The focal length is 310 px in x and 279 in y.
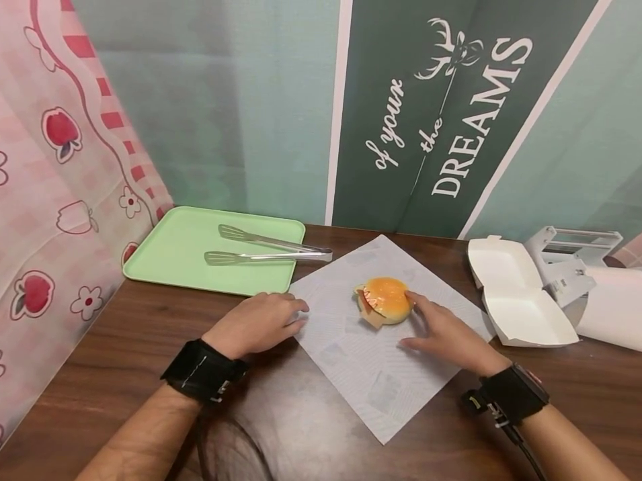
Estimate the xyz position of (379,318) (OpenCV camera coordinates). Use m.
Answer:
(0.096, 0.142, 0.503)

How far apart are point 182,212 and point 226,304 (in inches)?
10.50

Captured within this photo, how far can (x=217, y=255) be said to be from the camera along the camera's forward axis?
58.2 centimetres

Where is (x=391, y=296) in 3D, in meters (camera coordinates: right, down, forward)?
(0.118, 0.105, 0.515)

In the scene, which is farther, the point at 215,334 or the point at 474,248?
the point at 474,248

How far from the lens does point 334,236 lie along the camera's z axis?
67.4 cm

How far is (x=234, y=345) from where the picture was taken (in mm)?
365

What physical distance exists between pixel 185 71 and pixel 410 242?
0.534 metres

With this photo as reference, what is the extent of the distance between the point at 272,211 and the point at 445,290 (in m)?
0.401

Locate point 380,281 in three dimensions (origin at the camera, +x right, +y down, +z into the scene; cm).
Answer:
(10.5, 8.0, 54.4)

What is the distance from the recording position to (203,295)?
1.833 ft

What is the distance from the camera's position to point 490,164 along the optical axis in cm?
54.7

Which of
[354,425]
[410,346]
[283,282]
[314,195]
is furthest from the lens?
[314,195]

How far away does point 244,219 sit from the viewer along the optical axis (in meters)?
0.675

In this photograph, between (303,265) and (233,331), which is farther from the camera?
(303,265)

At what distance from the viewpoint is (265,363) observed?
467 mm

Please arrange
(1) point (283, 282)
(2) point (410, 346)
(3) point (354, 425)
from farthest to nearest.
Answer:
(1) point (283, 282) > (2) point (410, 346) > (3) point (354, 425)

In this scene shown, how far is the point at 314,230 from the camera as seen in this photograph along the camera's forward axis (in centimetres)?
68.5

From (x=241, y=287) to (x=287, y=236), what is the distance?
0.151 metres

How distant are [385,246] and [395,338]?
22.5 centimetres

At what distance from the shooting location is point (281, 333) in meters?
0.418

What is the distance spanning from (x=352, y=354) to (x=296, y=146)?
402 mm
